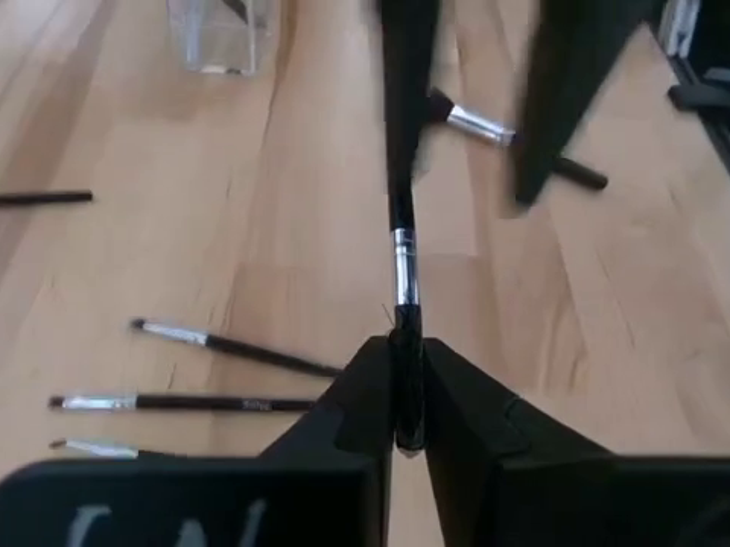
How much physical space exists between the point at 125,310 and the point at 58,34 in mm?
236

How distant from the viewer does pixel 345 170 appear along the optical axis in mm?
308

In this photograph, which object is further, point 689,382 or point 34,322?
point 689,382

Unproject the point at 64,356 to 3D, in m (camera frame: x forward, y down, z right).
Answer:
(0.220, 0.038, -0.136)

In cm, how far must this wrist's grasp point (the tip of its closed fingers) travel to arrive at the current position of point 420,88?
6.2

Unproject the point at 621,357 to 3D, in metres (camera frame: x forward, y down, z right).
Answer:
(0.262, 0.045, 0.137)

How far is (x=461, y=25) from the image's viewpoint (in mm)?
421

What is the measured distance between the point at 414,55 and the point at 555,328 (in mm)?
198

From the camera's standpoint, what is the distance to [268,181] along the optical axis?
0.295 meters

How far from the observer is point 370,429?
6.6 centimetres

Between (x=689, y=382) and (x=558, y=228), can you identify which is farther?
(x=558, y=228)

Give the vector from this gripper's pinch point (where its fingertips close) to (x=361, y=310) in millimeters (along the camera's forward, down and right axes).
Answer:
(146, -1, -11)

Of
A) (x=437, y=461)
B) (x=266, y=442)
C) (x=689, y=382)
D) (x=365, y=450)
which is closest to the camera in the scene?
(x=365, y=450)

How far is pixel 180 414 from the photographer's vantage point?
21.3 centimetres

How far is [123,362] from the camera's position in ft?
0.728

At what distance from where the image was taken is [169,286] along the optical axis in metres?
0.247

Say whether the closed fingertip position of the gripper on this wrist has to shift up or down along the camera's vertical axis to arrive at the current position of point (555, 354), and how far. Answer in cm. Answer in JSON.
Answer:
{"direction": "down", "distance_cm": 2.3}

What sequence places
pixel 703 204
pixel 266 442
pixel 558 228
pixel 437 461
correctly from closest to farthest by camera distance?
pixel 437 461 → pixel 266 442 → pixel 558 228 → pixel 703 204

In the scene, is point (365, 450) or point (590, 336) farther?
point (590, 336)

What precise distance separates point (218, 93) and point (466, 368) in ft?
0.995

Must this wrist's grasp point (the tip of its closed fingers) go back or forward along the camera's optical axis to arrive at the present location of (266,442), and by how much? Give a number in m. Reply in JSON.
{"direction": "forward", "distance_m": 0.103}

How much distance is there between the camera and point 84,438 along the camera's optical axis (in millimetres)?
202

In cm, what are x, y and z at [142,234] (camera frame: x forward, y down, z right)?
(26.1, -2.1, -11.9)

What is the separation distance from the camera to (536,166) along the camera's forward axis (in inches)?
4.38

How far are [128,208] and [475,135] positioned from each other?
0.228 m

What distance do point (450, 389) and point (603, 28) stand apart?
0.080 meters

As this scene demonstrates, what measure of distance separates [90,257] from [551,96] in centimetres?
23.1
